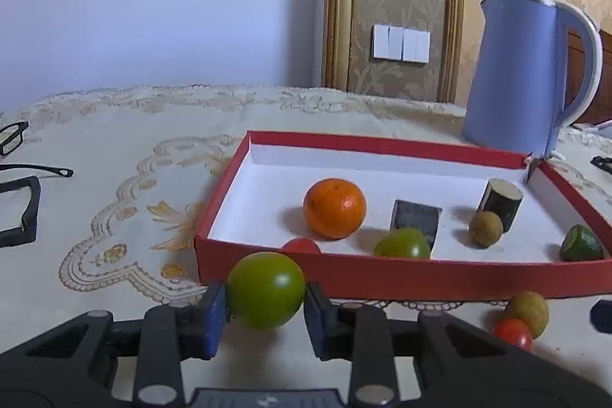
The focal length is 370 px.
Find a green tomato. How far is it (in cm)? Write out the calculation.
Pixel: (266, 289)
Edges: (263, 252), (270, 329)
Size in the image = √((270 − 263)² + (329 − 252)²) = 77 px
Real size ≈ 3.0 cm
Distance = focal length × real size / size in the image = 370 × 3.0 / 77 = 14.4 cm
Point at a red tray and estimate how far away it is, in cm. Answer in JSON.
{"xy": [412, 277], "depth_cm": 18.8}
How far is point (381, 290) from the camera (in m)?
0.196
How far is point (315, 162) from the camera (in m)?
0.359
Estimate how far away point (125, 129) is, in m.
0.473
